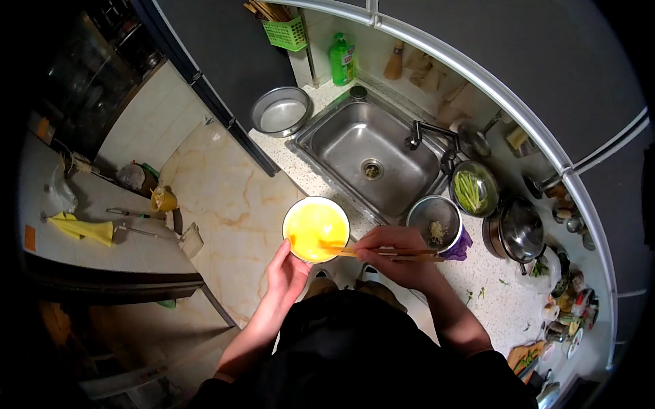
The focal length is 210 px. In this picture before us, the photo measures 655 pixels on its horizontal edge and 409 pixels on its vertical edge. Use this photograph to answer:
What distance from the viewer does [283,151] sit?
2.732 ft

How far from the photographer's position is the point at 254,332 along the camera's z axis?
0.316 metres

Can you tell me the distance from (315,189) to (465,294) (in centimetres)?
71.8

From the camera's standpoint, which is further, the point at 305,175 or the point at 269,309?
the point at 305,175

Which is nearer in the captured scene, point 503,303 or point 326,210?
point 326,210

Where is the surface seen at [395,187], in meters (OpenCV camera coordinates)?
(0.266, -0.048, 0.966)

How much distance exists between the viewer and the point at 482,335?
257mm

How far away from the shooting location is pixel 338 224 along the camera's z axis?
371mm

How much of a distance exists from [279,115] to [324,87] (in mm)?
263

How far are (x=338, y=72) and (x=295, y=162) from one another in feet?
1.530

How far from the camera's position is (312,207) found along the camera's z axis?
38.3 cm

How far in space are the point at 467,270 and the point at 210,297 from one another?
1788 millimetres

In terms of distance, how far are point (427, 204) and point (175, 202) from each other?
2025 mm

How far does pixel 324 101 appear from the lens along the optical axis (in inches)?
35.13

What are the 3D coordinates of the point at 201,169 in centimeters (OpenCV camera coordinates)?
(-133.9, -27.7, 171.3)

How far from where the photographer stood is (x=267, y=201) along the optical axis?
160.2cm

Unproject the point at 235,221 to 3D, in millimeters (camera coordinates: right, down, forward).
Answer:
(-818, 189, 1513)

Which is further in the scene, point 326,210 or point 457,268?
point 457,268

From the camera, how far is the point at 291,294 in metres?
0.364

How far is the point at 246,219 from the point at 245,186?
0.899ft

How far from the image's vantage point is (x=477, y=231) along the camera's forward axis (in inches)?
27.69
